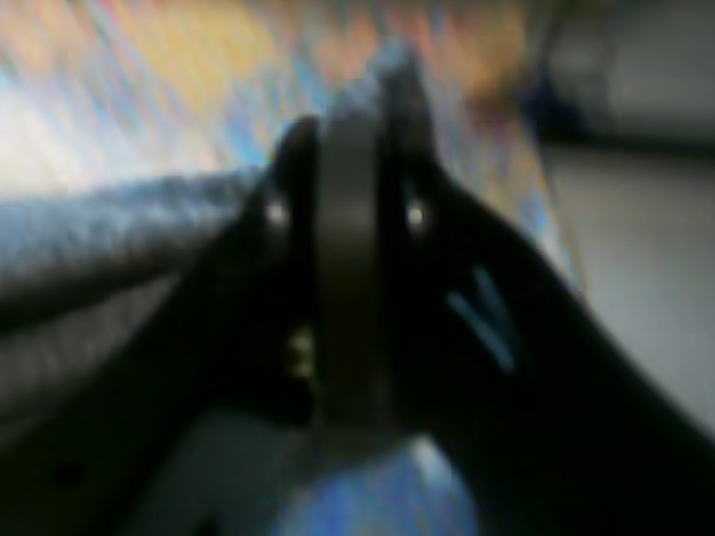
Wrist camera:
What depth would a depth sensor at the camera report for point (176, 104)? Tell me briefly. From where the picture was taken, point (176, 104) is about 20.2 in away.
What depth would a depth sensor at the camera report for point (262, 37)? Tell me briefly. From where the picture was taken, point (262, 37) is about 21.5 in away.
What depth would a depth sensor at the camera report for point (575, 121)? Tell me briefly. From where the picture was taken, point (575, 121) is about 23.4 in away.
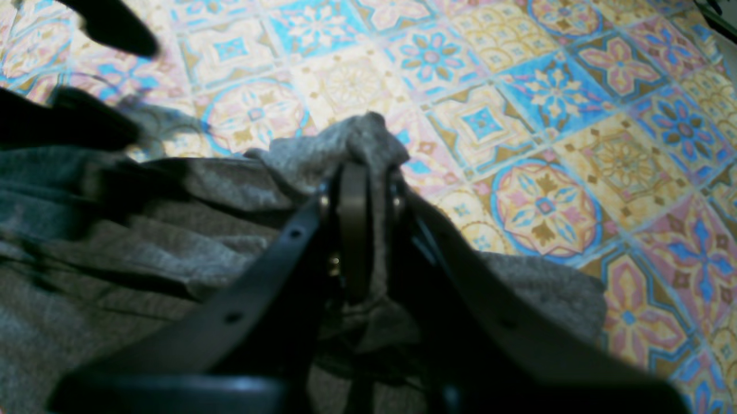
What depth would a depth sensor at the camera report for point (428, 125)? Tell me briefly. From where the picture was taken, point (428, 125) is about 11.0 in away.
What depth would a depth sensor at the camera report for point (313, 131)? Tell me briefly. From where the picture was taken, point (313, 131) is about 10.6 in away.
What depth would a depth sensor at the camera report for point (623, 57)? Tell me briefly. From where the picture was taken, point (623, 57) is about 13.4 in away.
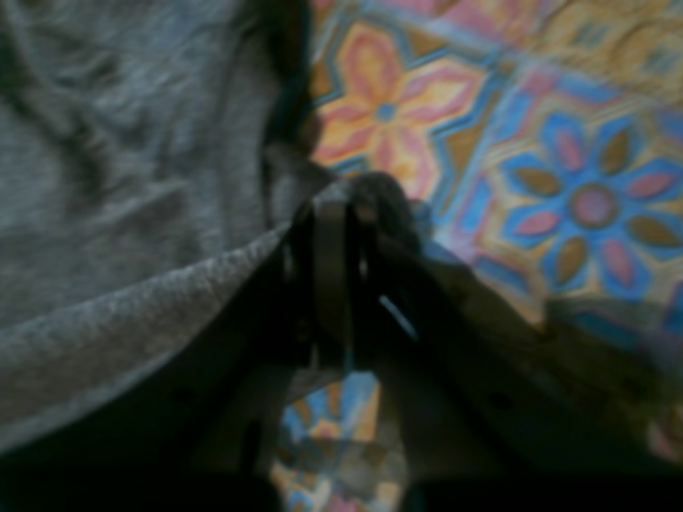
What depth would a depth sensor at the camera report for point (309, 151)? Tell me briefly. From where the picture was taken, point (309, 151) is about 6.7 in away.
What depth would a depth sensor at the camera report for point (558, 388)? Tell me briefly. From where the picture was taken, point (558, 388) is about 5.5 in away.
What depth would a depth sensor at the camera report for point (289, 28)? Tell me briefly. From where the picture was taken, point (289, 28) is about 7.1 in away.
